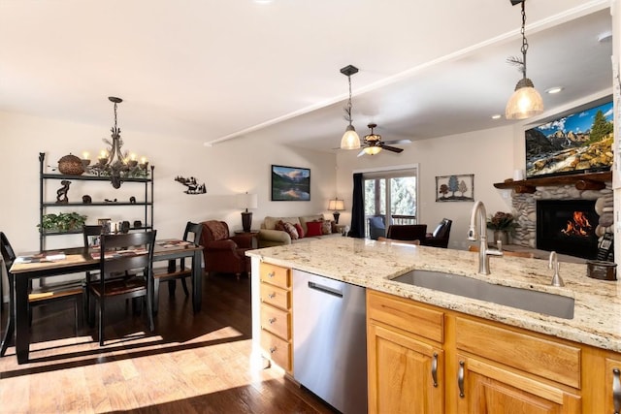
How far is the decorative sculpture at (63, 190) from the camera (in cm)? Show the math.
Opposite edges: (64, 180), (61, 203)
Actual span ~ 34.5 cm
Span in the image = sqrt((64 - 61)**2 + (203 - 180)**2) = 23 px
Focal length ~ 300 px
Depth = focal length * actual span / span in the image = 300 * 34.5 / 23 = 450.0 cm
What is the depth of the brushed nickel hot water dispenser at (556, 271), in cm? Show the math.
Opposite edges: (551, 251), (558, 287)
Actual span ~ 16.9 cm
Span in the image = sqrt((558 - 551)**2 + (287 - 251)**2) = 37 px
Depth = focal length * actual span / span in the image = 300 * 16.9 / 37 = 137.0 cm
